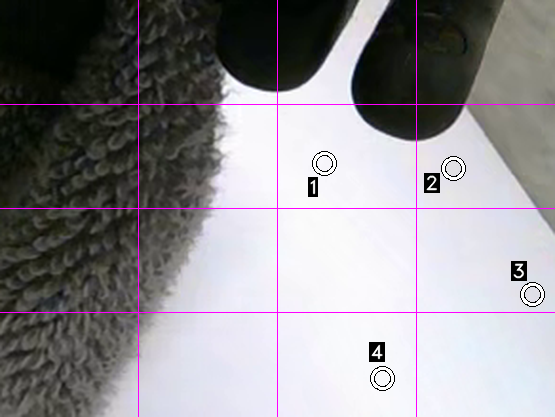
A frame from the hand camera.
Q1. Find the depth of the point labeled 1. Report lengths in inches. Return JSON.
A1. {"answer_in": 20}

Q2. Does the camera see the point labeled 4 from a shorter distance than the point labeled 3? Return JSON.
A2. {"answer": true}

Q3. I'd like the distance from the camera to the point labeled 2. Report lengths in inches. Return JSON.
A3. {"answer_in": 24}

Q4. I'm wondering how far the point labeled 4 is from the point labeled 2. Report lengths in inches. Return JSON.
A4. {"answer_in": 8}

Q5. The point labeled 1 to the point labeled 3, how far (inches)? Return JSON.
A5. {"answer_in": 8}

